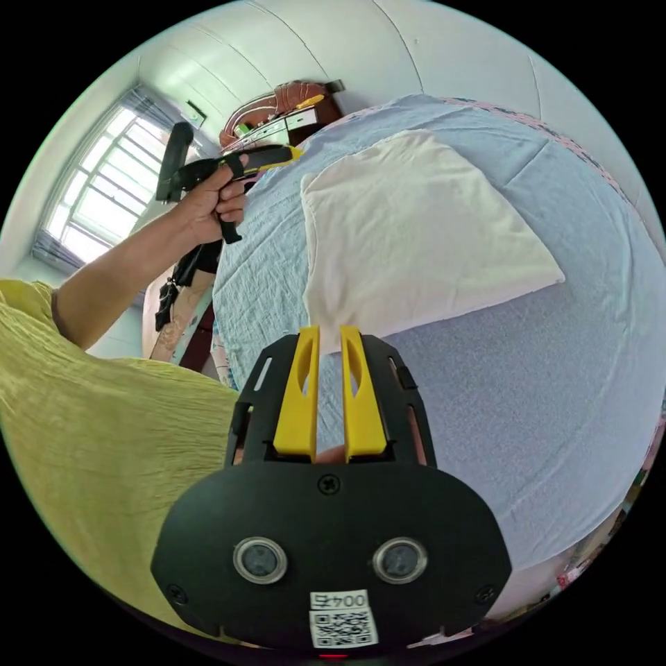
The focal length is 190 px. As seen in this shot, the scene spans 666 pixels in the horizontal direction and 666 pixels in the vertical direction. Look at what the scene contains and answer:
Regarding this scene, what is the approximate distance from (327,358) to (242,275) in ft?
0.800

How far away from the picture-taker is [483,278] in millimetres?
146

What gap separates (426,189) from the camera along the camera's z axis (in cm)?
19.5

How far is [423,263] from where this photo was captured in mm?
171

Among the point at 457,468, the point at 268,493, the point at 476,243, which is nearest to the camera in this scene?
the point at 268,493

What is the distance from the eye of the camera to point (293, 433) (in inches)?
2.47

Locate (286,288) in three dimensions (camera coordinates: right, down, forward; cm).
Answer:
(-7.1, -7.0, 26.9)

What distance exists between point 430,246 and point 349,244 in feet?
0.309

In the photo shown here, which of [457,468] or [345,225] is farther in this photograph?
[345,225]

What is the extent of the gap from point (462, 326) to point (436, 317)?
0.031 metres

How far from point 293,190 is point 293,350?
42.8 cm

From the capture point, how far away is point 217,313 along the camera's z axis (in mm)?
325

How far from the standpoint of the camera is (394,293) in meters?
0.177

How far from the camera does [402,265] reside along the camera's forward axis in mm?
180

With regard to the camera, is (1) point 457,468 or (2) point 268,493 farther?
(1) point 457,468

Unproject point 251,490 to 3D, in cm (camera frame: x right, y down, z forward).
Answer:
(-2.4, 4.3, 4.1)

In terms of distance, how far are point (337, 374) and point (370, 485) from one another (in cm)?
16.2

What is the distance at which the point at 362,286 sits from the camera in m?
0.194

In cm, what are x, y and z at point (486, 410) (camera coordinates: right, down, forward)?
(13.9, 6.7, 13.6)

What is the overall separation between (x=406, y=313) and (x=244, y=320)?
0.243 meters

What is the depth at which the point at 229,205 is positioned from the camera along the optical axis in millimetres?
188

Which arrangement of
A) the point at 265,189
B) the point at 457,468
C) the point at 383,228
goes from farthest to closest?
the point at 265,189 → the point at 383,228 → the point at 457,468

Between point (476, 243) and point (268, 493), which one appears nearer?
point (268, 493)
